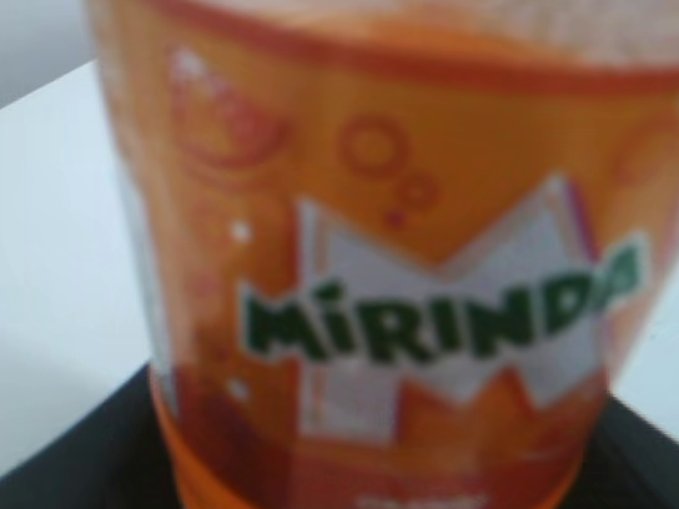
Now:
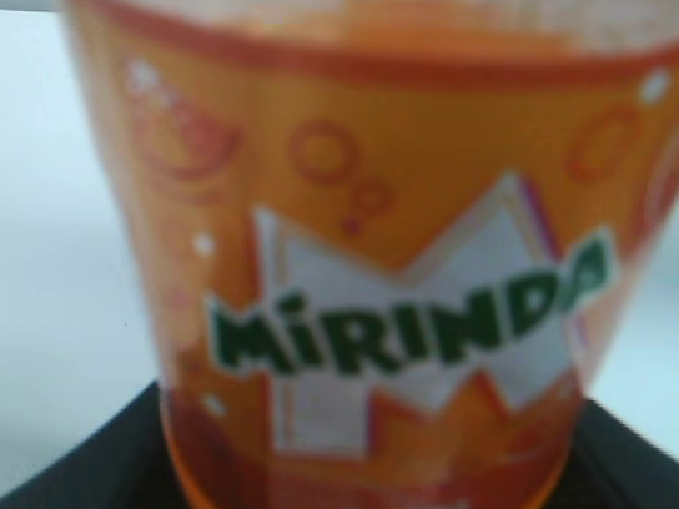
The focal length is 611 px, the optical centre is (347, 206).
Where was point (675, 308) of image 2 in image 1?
out of view
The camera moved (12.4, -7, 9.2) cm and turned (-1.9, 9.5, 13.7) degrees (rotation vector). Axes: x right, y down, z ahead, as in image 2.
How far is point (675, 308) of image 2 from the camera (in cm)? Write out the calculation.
Same point in image 1: out of view, so can't triangulate
Estimated depth ≈ 25.4 cm
